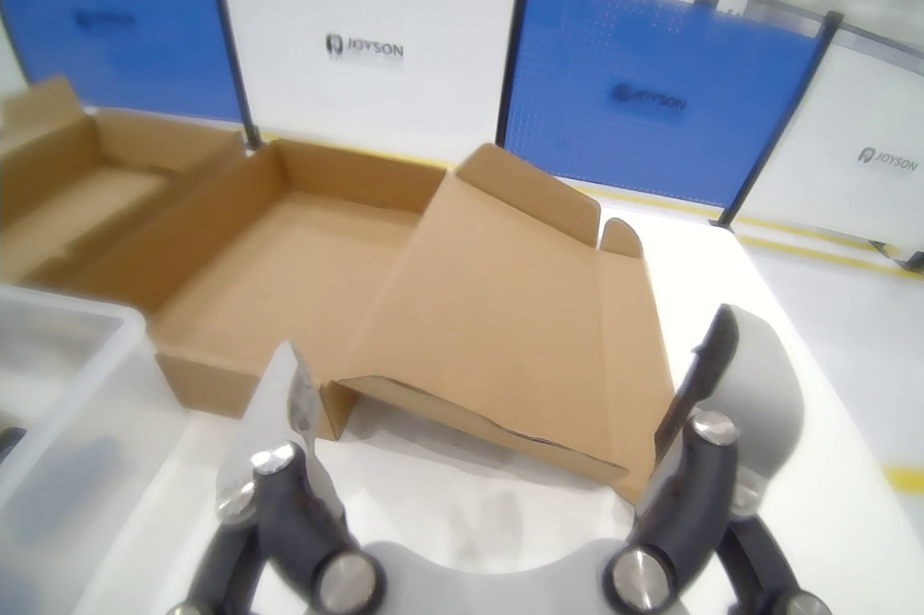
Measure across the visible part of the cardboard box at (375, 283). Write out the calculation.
True size ≈ 48.7 cm
Edge pixels: (134, 233), (662, 343)
Apparent size = √((662 − 134)² + (343 − 233)²) = 539 px
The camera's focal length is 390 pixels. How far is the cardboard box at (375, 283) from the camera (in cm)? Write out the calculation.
Depth = focal length × true size ÷ apparent size = 390 × 48.7 ÷ 539 = 35.2 cm
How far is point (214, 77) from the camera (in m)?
2.119
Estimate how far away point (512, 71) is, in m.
2.007
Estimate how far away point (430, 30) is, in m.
1.909
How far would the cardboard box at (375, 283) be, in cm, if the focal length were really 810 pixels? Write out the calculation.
Depth = focal length × true size ÷ apparent size = 810 × 48.7 ÷ 539 = 73.2 cm
